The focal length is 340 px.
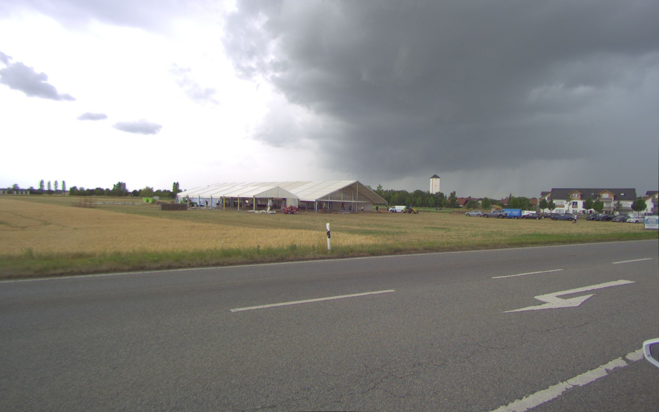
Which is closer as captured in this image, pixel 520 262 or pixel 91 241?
pixel 520 262

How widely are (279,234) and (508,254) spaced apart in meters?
10.6

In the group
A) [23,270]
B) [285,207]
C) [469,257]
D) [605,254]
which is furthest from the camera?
[285,207]

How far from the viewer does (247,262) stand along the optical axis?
352 inches

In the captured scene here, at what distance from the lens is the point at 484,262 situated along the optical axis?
9791 millimetres

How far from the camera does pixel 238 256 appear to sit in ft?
30.7

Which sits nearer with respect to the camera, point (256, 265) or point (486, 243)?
point (256, 265)

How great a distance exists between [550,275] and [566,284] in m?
0.97

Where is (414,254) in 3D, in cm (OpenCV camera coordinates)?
(272, 145, 1113)

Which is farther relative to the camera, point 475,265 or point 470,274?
point 475,265

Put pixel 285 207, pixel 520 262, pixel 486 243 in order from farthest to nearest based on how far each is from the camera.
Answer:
1. pixel 285 207
2. pixel 486 243
3. pixel 520 262

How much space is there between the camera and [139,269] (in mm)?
7670

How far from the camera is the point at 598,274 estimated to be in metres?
8.33

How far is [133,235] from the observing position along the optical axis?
49.7 feet

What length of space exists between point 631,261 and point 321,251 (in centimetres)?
979

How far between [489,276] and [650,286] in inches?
122

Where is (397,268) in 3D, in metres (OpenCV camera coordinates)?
(1.63, 1.44, 8.46)

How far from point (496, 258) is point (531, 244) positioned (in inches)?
226

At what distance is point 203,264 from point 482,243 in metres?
11.6

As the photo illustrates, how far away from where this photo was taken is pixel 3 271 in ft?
22.8

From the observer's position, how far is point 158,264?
8203mm

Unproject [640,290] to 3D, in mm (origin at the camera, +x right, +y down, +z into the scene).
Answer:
(5979, 1532, 6549)

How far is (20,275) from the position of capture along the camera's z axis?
22.3 ft
